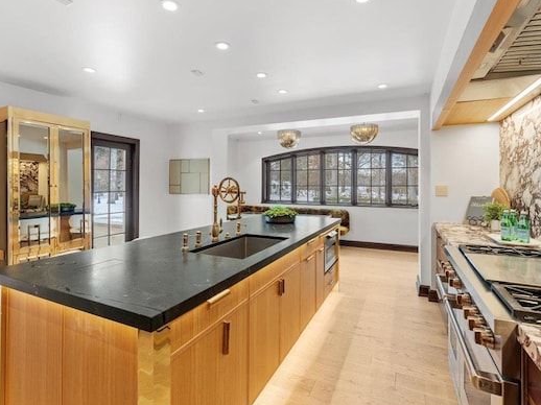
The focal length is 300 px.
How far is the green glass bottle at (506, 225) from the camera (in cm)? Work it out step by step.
Edges: (506, 209), (506, 241)
Real size ≈ 23.2 cm
Apparent size = 241 − 209 = 32 px
Depth = focal length × real size / apparent size = 300 × 23.2 / 32 = 217.5 cm
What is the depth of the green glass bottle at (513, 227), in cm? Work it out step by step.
Edges: (512, 209), (514, 241)
Real size ≈ 22.8 cm
Apparent size = √((514 − 512)² + (241 − 209)²) = 32 px
Depth = focal length × real size / apparent size = 300 × 22.8 / 32 = 213.8 cm
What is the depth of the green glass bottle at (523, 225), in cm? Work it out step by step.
Edges: (523, 211), (523, 243)
Real size ≈ 21.7 cm
Apparent size = 243 − 211 = 32 px
Depth = focal length × real size / apparent size = 300 × 21.7 / 32 = 203.4 cm
